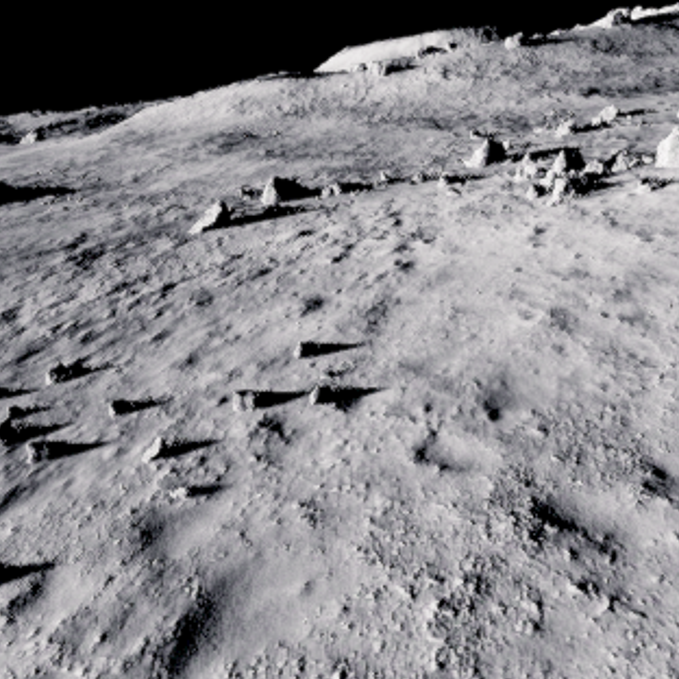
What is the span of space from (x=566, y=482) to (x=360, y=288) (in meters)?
8.54

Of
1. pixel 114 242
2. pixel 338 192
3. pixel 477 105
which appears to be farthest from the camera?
pixel 477 105

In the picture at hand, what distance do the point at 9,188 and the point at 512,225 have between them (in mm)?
50489

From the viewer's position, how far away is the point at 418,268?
15.1 metres

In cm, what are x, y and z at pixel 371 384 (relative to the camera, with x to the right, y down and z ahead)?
(45, 54, 980)

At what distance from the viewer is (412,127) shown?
201ft

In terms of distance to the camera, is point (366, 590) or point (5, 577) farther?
point (5, 577)

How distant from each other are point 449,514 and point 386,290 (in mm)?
7847

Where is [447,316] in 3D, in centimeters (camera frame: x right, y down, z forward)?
(182, -45, 1168)

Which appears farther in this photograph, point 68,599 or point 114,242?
point 114,242

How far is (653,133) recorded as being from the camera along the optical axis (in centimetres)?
3360

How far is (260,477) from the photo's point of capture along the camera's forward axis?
26.5 ft

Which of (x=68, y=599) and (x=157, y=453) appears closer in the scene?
(x=68, y=599)

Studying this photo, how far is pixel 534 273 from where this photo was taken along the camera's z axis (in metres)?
12.8

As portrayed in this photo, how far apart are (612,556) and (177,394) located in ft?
23.5

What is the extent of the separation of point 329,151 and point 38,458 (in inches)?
1848

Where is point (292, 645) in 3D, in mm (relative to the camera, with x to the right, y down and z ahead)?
(-333, 2217, 5673)

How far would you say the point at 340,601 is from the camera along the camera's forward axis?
5.97 metres

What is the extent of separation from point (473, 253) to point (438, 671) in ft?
36.7

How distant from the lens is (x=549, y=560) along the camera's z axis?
583cm

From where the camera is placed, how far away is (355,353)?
1105cm

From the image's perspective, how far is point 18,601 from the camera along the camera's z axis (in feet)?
22.9

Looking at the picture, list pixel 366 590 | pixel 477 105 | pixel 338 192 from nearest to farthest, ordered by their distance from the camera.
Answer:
pixel 366 590 → pixel 338 192 → pixel 477 105
